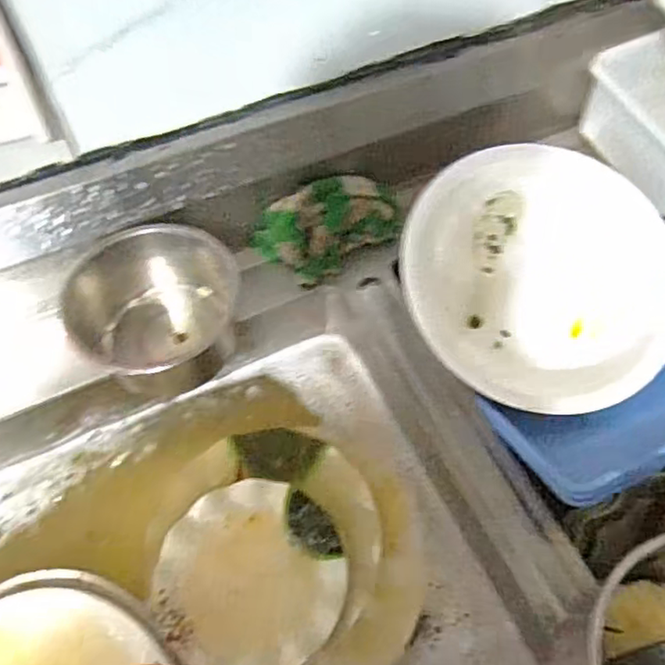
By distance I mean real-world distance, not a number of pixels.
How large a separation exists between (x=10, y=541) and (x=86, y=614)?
0.106 m

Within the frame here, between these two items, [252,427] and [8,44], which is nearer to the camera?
[8,44]

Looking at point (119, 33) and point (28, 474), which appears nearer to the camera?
point (119, 33)

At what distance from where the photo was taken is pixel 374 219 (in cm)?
58.9

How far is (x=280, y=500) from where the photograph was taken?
22.53 inches

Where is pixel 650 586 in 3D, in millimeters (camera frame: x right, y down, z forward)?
(219, 175, 421)

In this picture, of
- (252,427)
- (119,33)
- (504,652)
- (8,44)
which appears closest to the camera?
(8,44)

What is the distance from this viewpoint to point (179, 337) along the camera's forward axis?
0.549 m

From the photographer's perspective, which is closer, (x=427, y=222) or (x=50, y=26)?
(x=50, y=26)

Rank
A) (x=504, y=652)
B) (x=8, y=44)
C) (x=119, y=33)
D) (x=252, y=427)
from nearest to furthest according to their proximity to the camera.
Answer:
(x=8, y=44), (x=119, y=33), (x=504, y=652), (x=252, y=427)

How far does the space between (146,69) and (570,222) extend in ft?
1.351

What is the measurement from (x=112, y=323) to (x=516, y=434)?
351mm

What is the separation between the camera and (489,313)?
59.7cm

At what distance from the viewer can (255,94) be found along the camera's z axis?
0.537 metres

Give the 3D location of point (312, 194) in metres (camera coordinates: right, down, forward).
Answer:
(-0.018, -0.128, 0.573)

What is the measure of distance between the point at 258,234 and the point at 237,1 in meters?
0.203

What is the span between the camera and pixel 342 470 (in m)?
0.588

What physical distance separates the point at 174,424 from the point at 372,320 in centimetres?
22.1

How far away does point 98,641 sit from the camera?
0.509 m

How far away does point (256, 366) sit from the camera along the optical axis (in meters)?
0.639

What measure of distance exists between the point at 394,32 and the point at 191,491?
18.50 inches

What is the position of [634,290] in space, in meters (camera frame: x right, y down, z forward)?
(0.285, -0.040, 0.570)

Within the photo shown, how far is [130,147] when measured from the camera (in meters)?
0.520
